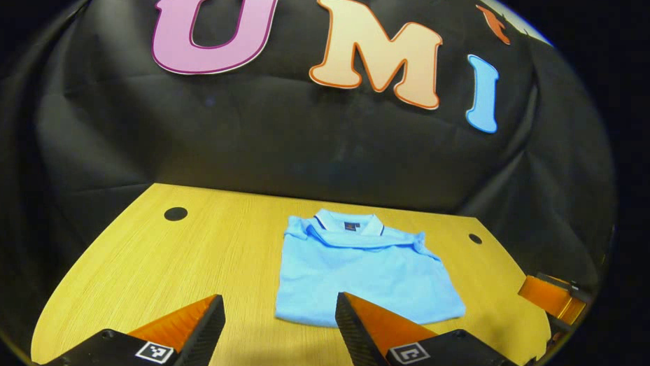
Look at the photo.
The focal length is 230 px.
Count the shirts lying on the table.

One shirt

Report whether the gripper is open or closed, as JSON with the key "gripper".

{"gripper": "open"}

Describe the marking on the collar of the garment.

A thin dark stripe along the edge

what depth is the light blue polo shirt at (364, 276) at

about 34.0 centimeters

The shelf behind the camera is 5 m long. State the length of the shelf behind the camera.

The shelf behind the camera is 5 m long.

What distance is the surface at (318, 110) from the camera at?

about 46.2 centimeters

